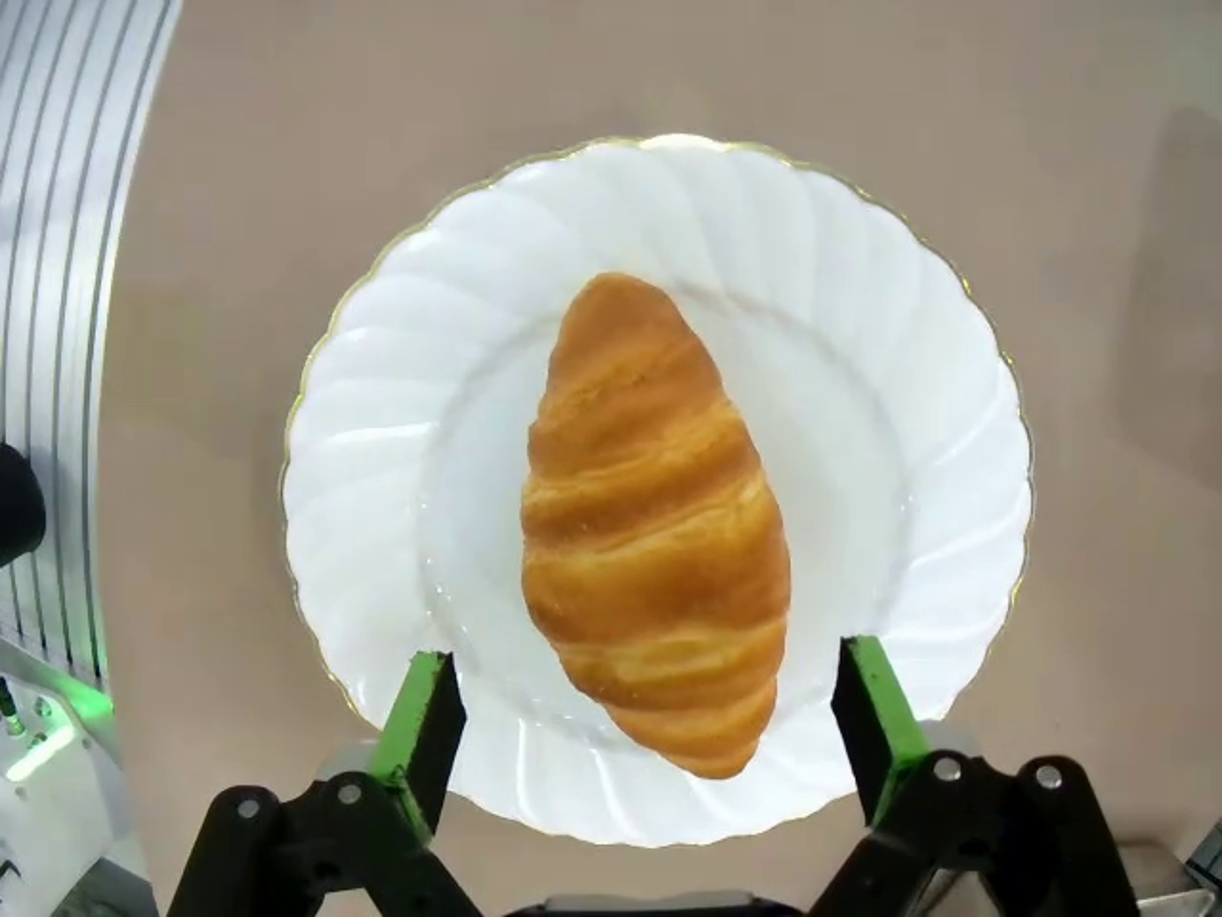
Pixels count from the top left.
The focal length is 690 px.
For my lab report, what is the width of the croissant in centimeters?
6.3 cm
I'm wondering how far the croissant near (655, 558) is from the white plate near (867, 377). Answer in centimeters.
8.0 cm
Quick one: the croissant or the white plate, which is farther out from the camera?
the white plate
